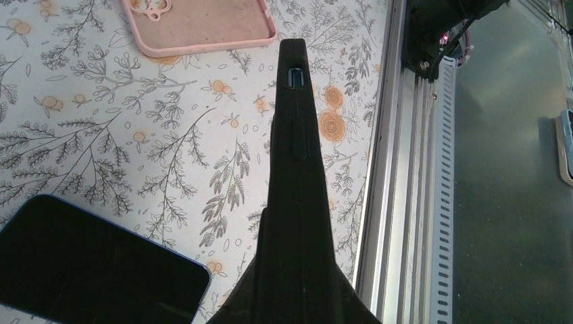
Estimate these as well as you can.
Query: how much further is point (x=369, y=233) than point (x=307, y=154) from the cam
(in cm) Leave out the unit.
Result: 26.3
Query: What is the distance between the camera and point (x=549, y=106)? (in cm) Leave out the unit.
Result: 63.0
Query: Find the depth of point (x=161, y=303). (in cm) Leave out the unit.
Result: 22.6
Query: Say how much deeper point (x=426, y=160) sits than point (x=387, y=267). (in cm) Leave out the unit.
Result: 7.2
